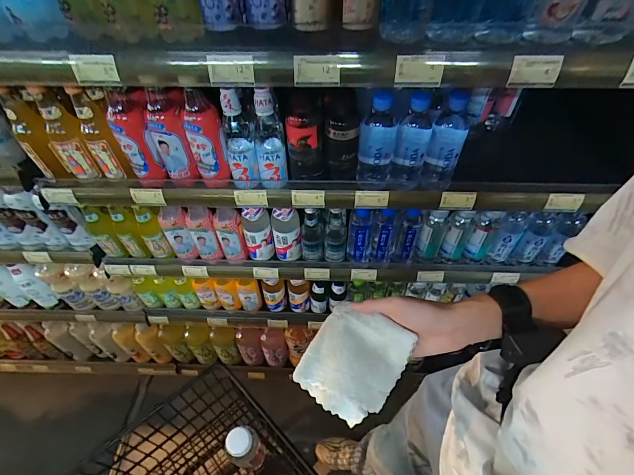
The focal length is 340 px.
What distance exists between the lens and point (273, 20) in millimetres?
454

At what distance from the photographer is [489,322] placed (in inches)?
15.25

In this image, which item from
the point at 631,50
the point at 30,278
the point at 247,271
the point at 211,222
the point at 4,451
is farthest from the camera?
the point at 4,451

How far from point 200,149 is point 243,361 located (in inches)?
37.46

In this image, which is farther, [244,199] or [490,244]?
[490,244]

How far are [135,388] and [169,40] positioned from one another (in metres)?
1.566

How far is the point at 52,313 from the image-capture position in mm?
1133

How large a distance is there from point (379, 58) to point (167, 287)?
86.1 centimetres

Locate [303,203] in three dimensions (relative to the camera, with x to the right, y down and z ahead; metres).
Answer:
(-0.027, -0.069, 0.678)

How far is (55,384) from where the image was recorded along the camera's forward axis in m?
1.453

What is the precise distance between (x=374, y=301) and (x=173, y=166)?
0.472 meters

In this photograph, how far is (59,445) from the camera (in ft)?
4.278

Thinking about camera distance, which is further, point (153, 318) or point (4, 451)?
point (4, 451)

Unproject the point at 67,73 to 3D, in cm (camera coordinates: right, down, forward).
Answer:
(-36.4, -24.0, 49.0)

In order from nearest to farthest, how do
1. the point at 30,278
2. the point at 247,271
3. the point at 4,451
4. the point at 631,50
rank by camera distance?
the point at 631,50
the point at 247,271
the point at 30,278
the point at 4,451

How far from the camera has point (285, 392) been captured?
4.383 feet

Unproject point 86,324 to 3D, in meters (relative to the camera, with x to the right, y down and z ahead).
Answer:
(-0.804, 0.303, 1.174)

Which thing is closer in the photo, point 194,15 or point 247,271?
point 194,15

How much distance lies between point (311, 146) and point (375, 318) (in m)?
0.325

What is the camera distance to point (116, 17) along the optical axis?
1.489ft

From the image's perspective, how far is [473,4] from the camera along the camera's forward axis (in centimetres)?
44.0

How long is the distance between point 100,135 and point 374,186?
519 mm

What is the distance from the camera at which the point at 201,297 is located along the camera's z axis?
104.4 centimetres
